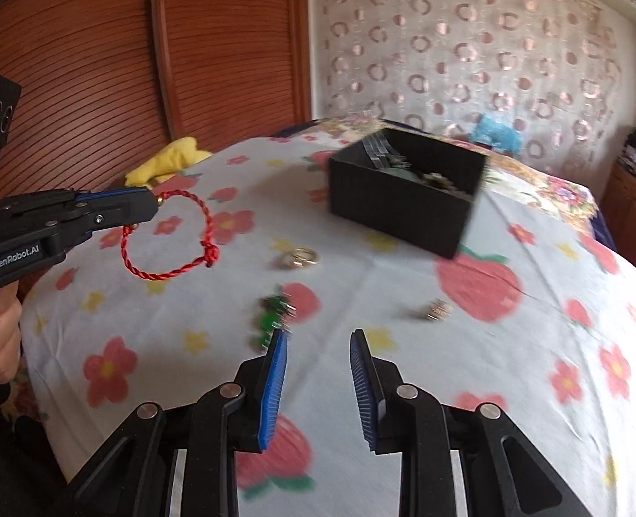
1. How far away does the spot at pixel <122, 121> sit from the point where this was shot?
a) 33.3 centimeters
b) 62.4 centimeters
b) 62.4 centimeters
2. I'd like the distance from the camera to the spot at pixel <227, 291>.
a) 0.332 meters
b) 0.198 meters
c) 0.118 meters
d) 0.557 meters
b) 0.198 meters
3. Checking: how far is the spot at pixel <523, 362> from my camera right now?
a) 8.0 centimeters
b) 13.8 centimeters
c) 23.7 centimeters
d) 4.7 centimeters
b) 13.8 centimeters
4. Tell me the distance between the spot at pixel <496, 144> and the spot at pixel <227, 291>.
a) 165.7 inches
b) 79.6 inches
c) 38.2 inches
b) 79.6 inches
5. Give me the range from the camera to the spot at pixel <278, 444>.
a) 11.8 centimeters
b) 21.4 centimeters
a) 11.8 centimeters
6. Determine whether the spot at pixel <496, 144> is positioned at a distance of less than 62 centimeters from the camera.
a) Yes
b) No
b) No
